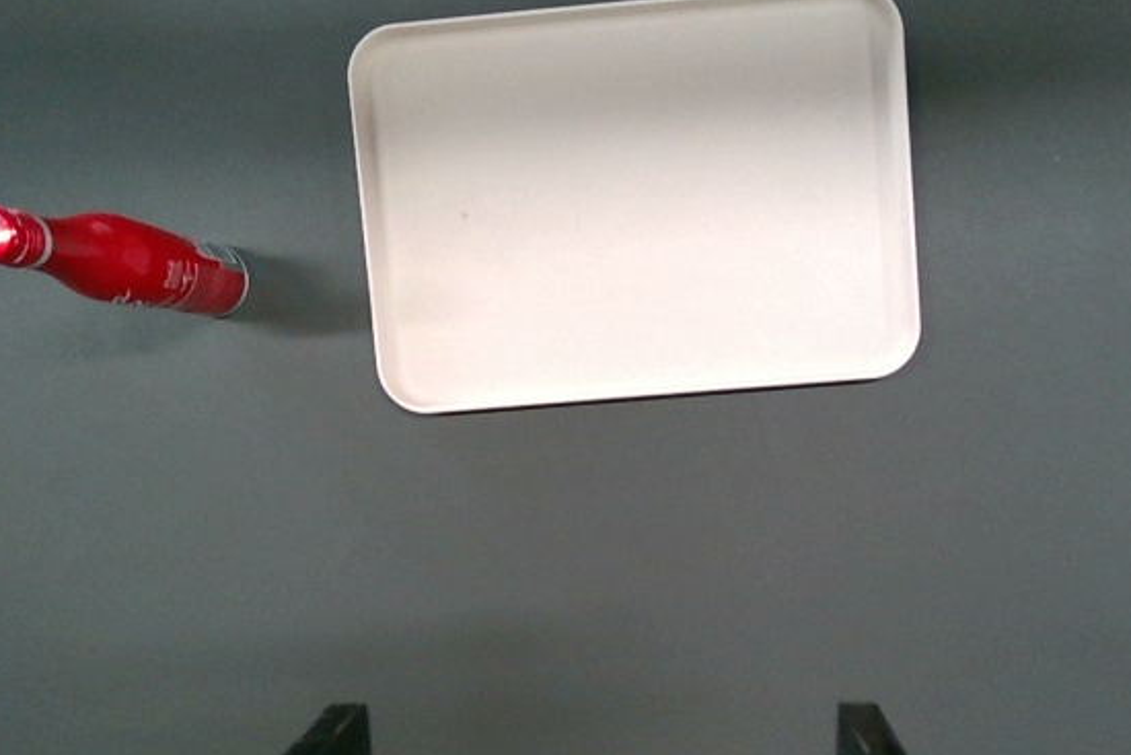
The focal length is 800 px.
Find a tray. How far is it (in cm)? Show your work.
Position in the image: (628, 198)
Endpoints: (362, 219), (909, 177)
Apparent size = √((909 − 362)² + (219 − 177)²) = 549 px
Physical size ≈ 38.2 cm
Depth = focal length × physical size ÷ apparent size = 800 × 38.2 ÷ 549 = 55.7 cm
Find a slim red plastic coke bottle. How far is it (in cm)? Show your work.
Position in the image: (112, 258)
Endpoints: (102, 298), (118, 217)
Apparent size = √((118 − 102)² + (298 − 217)²) = 83 px
Physical size ≈ 4.8 cm
Depth = focal length × physical size ÷ apparent size = 800 × 4.8 ÷ 83 = 46.3 cm
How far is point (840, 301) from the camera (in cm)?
55.0
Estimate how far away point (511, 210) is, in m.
0.552
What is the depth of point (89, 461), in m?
0.573
